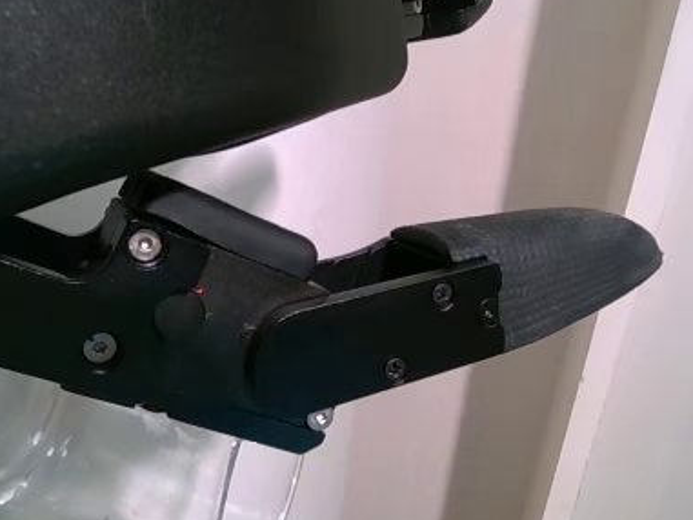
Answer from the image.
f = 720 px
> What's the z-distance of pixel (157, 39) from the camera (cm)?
The depth is 6.9 cm.
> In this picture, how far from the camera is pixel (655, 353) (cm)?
Estimated at 59.2 cm.
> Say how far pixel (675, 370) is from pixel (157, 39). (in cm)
The distance is about 61.3 cm.
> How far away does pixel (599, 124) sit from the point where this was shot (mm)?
523 mm, roughly.
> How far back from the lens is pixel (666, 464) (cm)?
About 63.1 cm from the camera.
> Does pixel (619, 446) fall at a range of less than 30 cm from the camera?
Nope.
